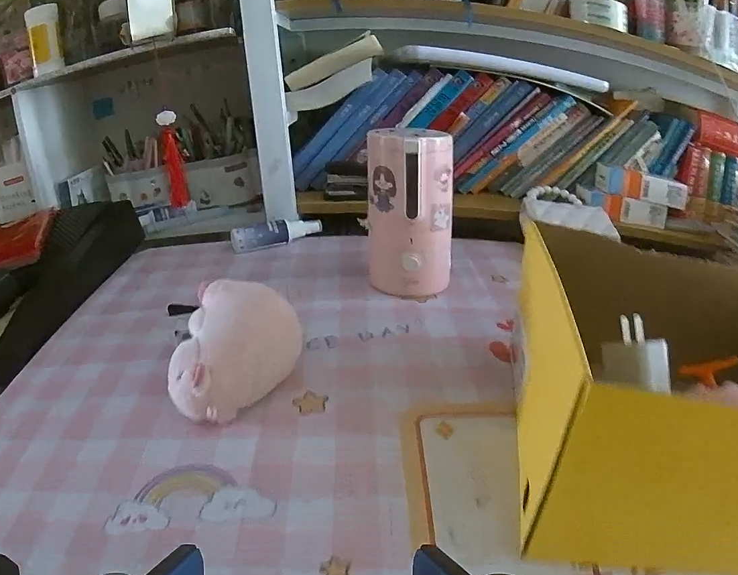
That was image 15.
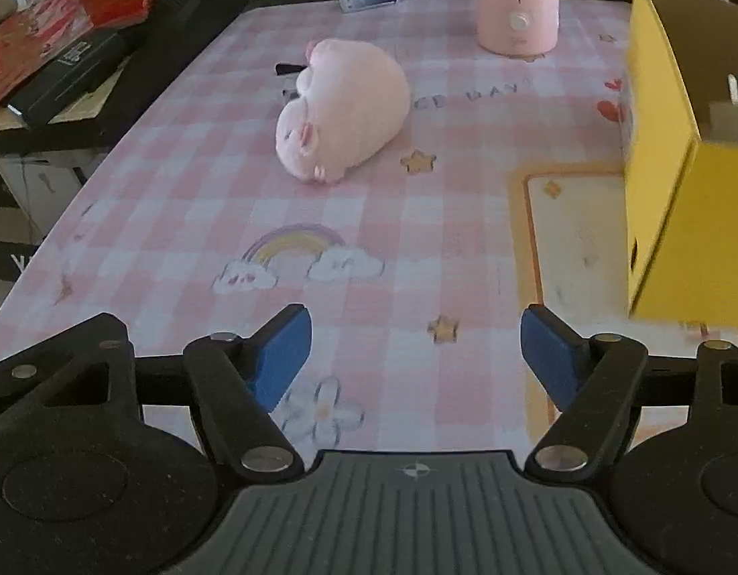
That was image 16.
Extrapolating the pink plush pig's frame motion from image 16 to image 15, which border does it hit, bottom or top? Bottom
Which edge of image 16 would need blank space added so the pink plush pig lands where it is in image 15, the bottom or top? Top
